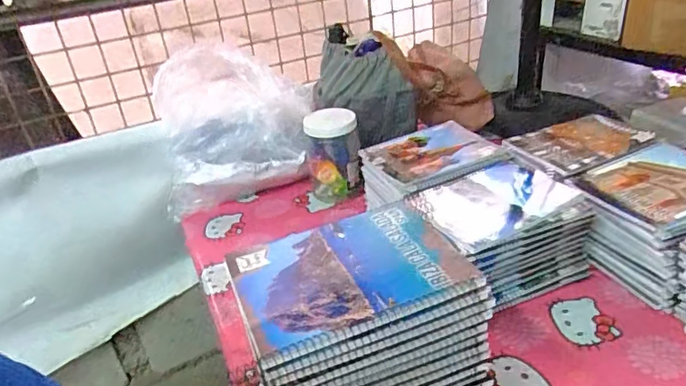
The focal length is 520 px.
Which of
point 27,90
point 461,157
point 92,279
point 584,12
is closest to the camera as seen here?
point 461,157

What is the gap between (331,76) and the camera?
1.070 m

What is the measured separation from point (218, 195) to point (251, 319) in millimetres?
616

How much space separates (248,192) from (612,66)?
106.0cm

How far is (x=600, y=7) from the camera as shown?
1.099 meters

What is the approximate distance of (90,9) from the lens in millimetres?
897

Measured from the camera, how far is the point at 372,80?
1017 mm

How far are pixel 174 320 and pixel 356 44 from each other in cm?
70.2

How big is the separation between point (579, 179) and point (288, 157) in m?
0.508

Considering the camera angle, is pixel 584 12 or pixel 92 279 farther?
pixel 584 12

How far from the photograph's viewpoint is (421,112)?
3.436ft

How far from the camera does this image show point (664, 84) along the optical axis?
1.469 meters

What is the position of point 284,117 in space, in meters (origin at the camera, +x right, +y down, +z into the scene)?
(-0.110, -0.141, 0.969)

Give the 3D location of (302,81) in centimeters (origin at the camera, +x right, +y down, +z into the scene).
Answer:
(-8.8, -24.0, 111.9)

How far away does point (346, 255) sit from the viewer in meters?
0.495

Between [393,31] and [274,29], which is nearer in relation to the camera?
[274,29]

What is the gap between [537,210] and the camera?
0.692 m

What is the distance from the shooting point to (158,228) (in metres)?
1.066

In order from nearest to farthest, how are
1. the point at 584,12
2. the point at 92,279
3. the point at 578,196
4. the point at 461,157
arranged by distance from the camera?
the point at 578,196
the point at 461,157
the point at 92,279
the point at 584,12

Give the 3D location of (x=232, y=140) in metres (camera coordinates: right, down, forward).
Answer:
(-0.215, -0.103, 1.011)

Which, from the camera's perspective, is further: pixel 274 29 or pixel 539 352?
pixel 274 29

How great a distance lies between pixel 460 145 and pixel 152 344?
76.4cm

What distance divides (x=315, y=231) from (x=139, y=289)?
0.696m
